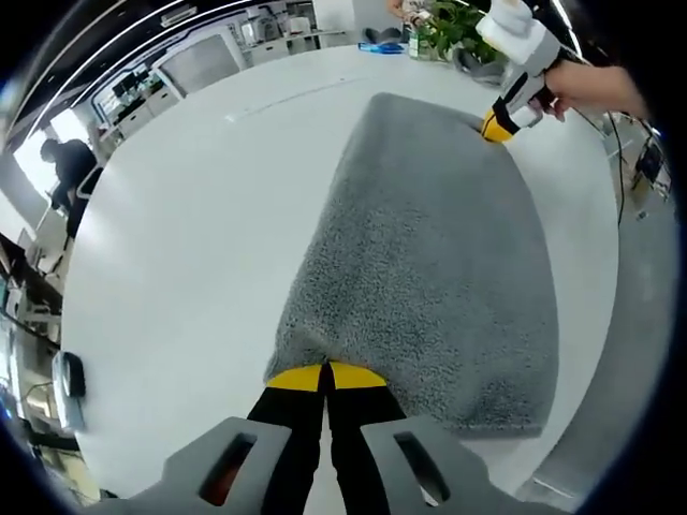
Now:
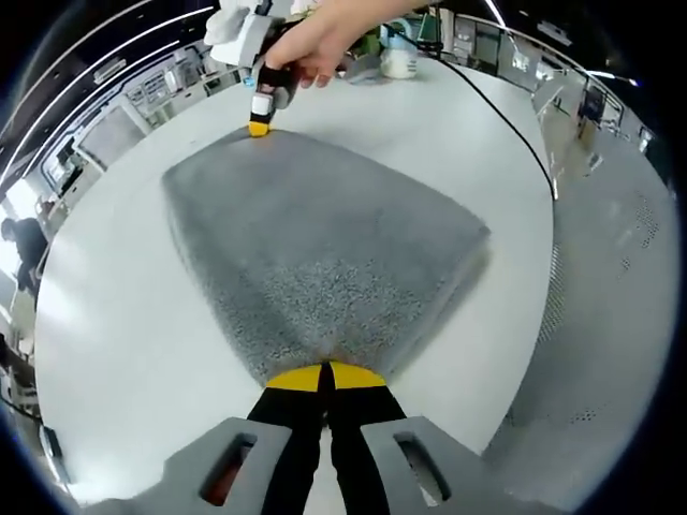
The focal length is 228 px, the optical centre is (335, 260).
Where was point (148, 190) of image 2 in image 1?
[302, 104]
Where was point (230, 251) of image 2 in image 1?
[488, 178]
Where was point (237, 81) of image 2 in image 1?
[317, 45]
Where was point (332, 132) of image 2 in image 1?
hidden
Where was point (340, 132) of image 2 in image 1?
hidden
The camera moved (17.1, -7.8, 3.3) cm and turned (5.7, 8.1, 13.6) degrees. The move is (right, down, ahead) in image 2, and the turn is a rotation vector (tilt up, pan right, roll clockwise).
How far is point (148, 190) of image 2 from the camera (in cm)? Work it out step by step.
In image 1: (302, 104)
Lens distortion: too large to triangulate
Estimated depth ~ 28.1 cm
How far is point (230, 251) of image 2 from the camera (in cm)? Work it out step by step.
In image 1: (488, 178)
Lens distortion: too large to triangulate
Estimated depth ~ 15.4 cm
